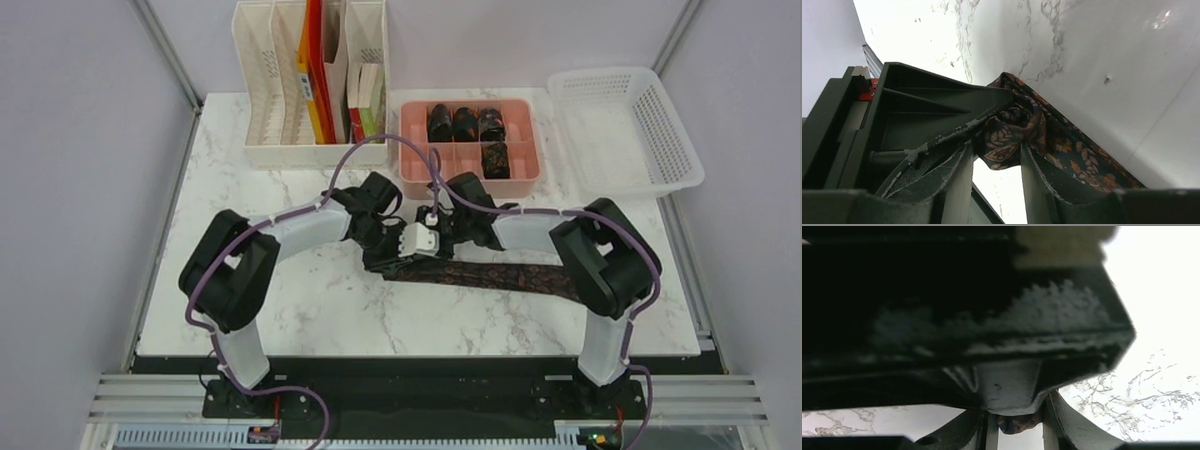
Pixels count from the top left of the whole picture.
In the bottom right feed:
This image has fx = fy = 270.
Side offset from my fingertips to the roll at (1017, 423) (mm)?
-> Left by 2 mm.
